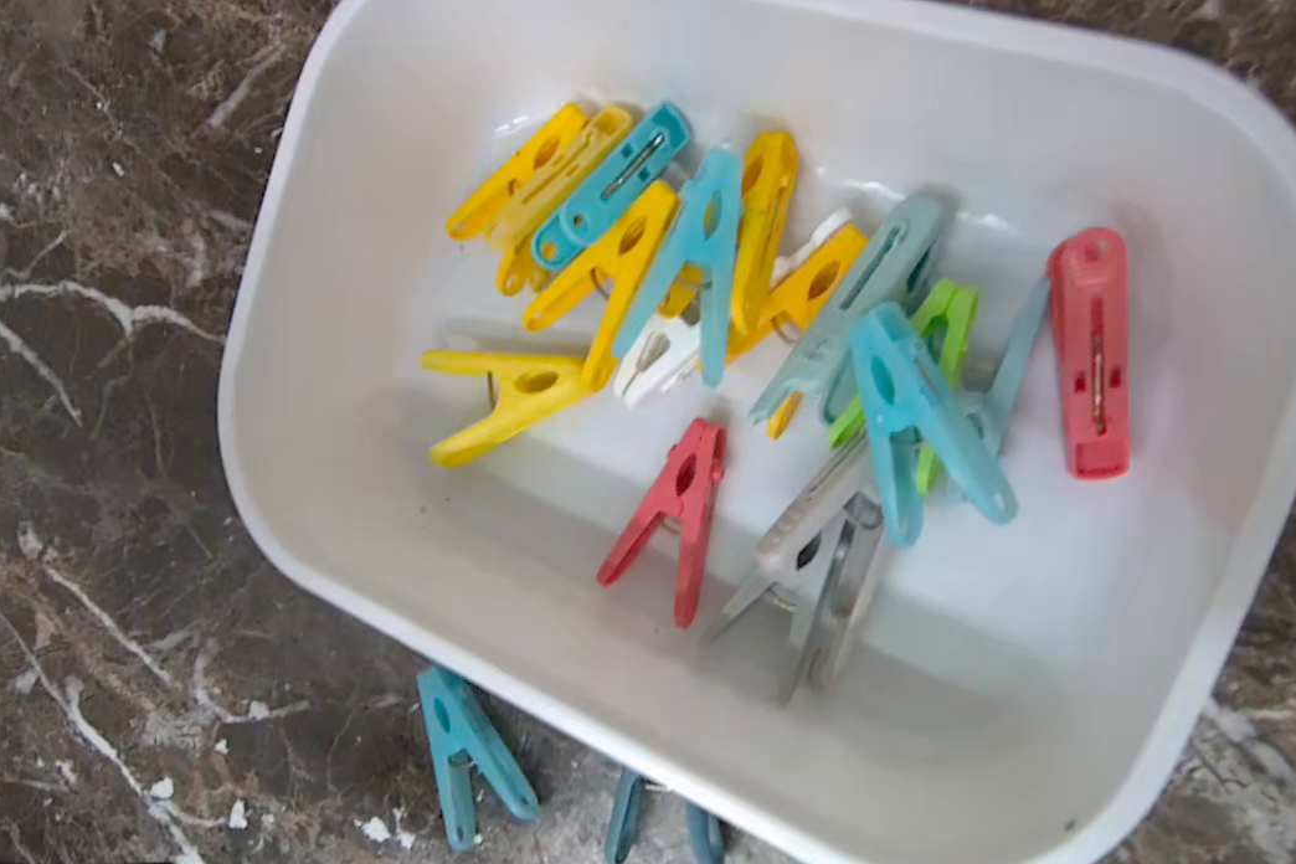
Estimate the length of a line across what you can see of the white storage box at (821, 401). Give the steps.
Physical size ≈ 24.3 cm
Edge pixels: (262, 208), (1268, 557)
Size in pixels = √((1268 − 262)² + (557 − 208)²) = 1065 px
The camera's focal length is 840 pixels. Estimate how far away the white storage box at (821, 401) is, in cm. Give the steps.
Depth = focal length × physical size / size in pixels = 840 × 24.3 / 1065 = 19.2 cm
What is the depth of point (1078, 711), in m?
0.198
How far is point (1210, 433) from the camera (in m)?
0.180
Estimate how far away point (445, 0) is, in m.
0.224
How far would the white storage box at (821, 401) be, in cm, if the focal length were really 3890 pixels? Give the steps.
Depth = focal length × physical size / size in pixels = 3890 × 24.3 / 1065 = 88.8 cm
